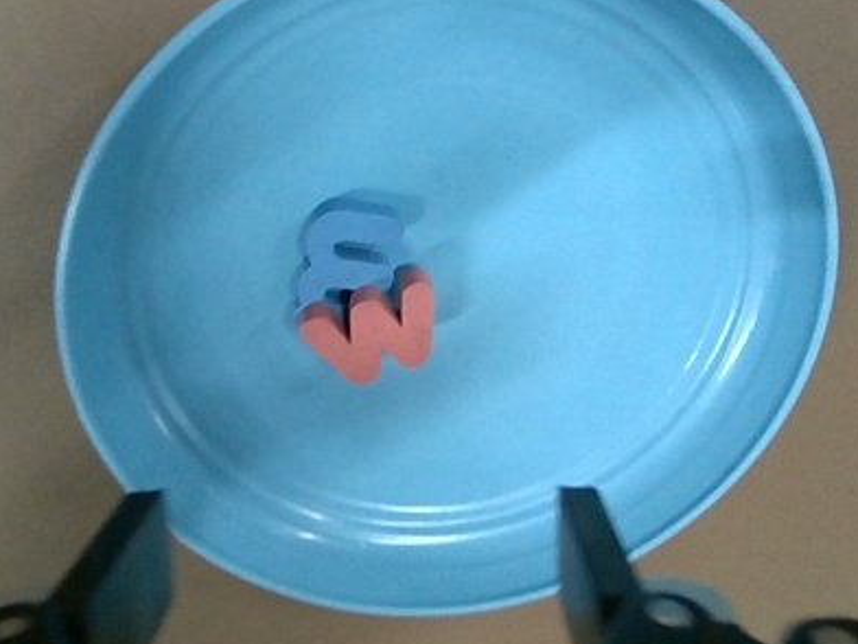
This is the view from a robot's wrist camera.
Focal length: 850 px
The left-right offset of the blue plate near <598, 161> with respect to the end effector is 58 mm to the right.
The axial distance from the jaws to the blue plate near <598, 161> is 66 mm.
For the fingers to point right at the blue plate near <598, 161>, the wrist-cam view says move up.
